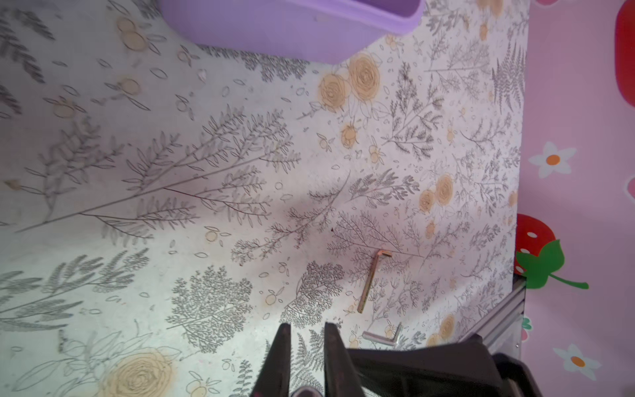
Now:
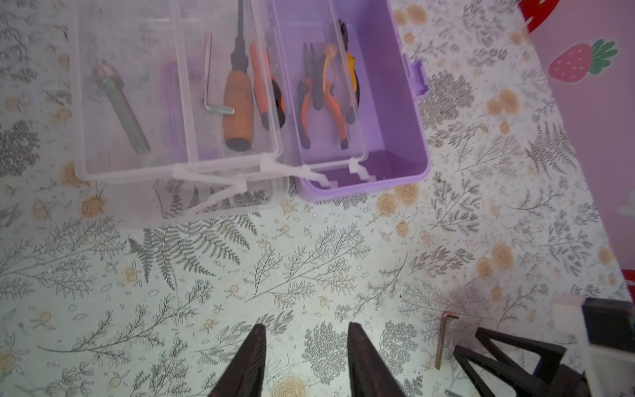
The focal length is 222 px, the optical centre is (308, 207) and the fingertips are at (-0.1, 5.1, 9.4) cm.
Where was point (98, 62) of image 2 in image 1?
out of view
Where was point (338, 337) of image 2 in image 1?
[235, 287]
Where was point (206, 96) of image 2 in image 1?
out of view
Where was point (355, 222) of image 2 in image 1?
[280, 109]
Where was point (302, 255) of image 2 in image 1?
[170, 150]
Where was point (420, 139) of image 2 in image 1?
out of view
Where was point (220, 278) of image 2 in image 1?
out of view
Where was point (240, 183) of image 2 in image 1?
out of view
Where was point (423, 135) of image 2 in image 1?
out of view
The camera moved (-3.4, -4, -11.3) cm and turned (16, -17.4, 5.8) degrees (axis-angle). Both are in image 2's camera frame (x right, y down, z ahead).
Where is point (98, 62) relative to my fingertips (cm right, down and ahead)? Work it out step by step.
In image 1: out of view, so can't triangulate
Estimated depth ≈ 15.7 cm
Right of the camera ≈ -14.8 cm
Down from the camera ≈ -9.7 cm
From the fingertips = (right, down, depth) - fingertips = (-14.8, -9.7, 15.7) - (-0.1, 5.1, 9.4) = (-14.7, -14.8, 6.3) cm
Would closing now pinch that exact spot? no
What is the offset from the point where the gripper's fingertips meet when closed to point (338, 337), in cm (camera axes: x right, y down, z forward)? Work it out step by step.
In image 1: (235, 287)
Lens distortion: small, but non-square pixels can throw off triangulation
Estimated depth ≈ 27.2 cm
Right of the camera ≈ 3.7 cm
Down from the camera ≈ 14.9 cm
From the fingertips = (right, down, depth) - fingertips = (3.7, 14.9, 27.2) - (-0.1, 5.1, 9.4) = (3.8, 9.8, 17.8) cm
Would closing now pinch that exact spot? no
